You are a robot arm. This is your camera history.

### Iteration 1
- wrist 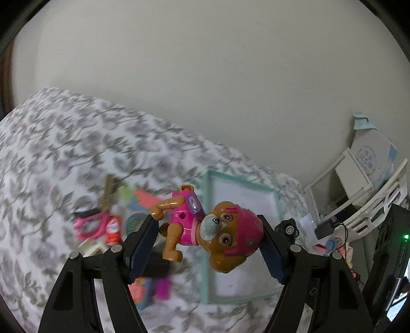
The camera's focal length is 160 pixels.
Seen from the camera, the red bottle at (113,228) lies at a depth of 22.0cm.
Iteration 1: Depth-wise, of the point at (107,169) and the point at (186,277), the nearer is the point at (186,277).

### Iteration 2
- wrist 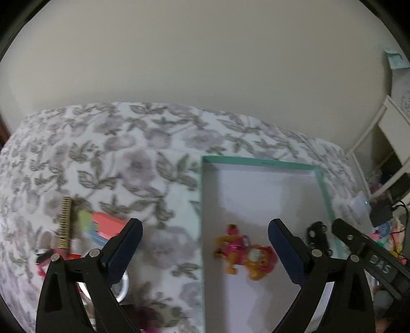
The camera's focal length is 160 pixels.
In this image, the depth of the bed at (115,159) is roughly 24.0cm.
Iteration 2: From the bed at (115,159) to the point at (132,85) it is 21.7cm.
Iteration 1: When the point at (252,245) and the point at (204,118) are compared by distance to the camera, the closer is the point at (252,245).
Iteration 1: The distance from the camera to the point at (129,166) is 32.7cm.
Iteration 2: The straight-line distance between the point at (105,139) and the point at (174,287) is 28.6cm.
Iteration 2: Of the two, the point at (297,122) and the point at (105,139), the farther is the point at (297,122).
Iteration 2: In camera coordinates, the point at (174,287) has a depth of 15.3cm.
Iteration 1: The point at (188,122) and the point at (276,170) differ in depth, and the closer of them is the point at (188,122).
